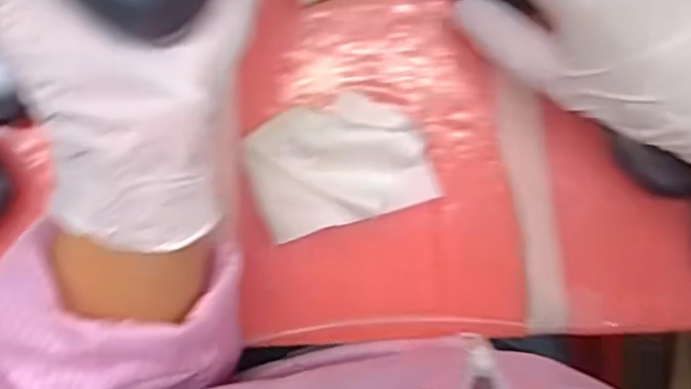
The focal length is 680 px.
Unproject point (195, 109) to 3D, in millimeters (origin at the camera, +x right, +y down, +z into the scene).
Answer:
(-50, -28, 220)

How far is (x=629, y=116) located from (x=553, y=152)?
0.08 metres

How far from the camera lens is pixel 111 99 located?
0.691 ft

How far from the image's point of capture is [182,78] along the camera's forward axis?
0.704 ft

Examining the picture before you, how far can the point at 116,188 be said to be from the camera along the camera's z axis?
0.23m

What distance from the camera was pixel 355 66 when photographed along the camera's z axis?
0.34m

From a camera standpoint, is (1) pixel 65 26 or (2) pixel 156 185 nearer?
(1) pixel 65 26

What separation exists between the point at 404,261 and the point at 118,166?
0.568 feet

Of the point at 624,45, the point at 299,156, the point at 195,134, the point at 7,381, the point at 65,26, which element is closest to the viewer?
the point at 65,26

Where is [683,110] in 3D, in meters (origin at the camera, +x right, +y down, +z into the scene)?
(0.117, -0.030, 0.255)

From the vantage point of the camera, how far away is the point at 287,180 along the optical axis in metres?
0.34

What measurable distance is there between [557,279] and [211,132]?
0.20 m

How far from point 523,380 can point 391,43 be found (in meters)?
0.17

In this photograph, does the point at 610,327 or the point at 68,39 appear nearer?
the point at 68,39

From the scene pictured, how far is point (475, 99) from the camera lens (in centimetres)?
34.2

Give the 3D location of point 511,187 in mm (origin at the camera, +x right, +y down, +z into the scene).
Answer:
(79, -4, 344)

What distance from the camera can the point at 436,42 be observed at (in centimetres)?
34.2

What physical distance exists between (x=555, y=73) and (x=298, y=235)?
5.49 inches

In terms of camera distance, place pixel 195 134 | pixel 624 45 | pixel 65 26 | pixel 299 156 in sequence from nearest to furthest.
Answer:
pixel 65 26 → pixel 195 134 → pixel 624 45 → pixel 299 156

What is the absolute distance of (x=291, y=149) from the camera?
0.34m

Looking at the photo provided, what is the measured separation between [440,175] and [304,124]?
72 mm

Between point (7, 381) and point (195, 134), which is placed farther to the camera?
point (7, 381)

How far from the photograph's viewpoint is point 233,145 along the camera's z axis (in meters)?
0.34
